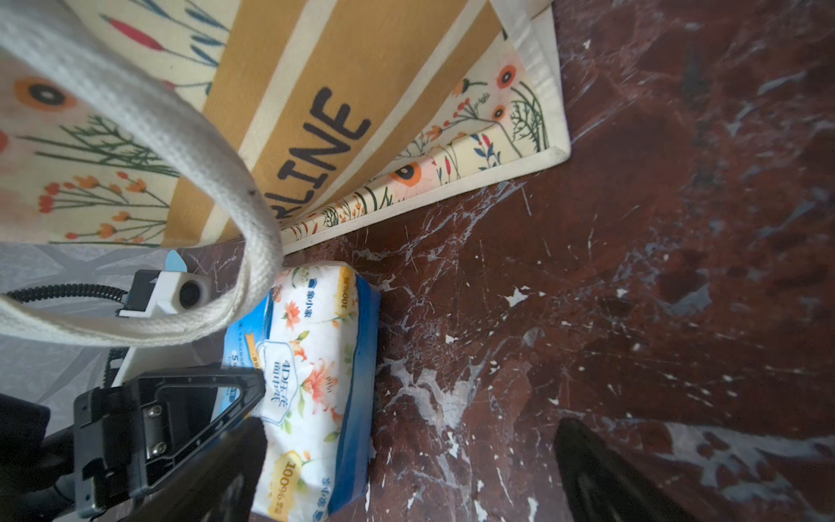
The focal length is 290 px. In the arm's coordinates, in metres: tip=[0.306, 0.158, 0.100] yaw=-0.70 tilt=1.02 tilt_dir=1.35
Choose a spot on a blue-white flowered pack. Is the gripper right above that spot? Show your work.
Blue-white flowered pack: at (311, 384)
Spot straight below the gripper: (509, 416)
Gap right in the picture ~ -0.086 m
Gap up in the picture ~ 0.015 m
Picture right, in the arm's axes = (cos(yaw), sin(yaw)) = (cos(-0.70), sin(-0.70)) = (0.765, -0.644)
Picture up, in the arm's axes = (-sin(yaw), cos(yaw)) = (0.644, 0.765)
Move = gap right * picture right + gap up * picture up = -0.086 * (0.765, -0.644) + 0.015 * (0.644, 0.765) = (-0.056, 0.067) m
Goal = tip + move = (0.306, 0.158) + (-0.056, 0.067) = (0.250, 0.225) m
Length of the move = sqrt((-0.056)**2 + 0.067**2) = 0.087 m
Lined up (within 0.02 m)? 0.087 >= 0.02, so no
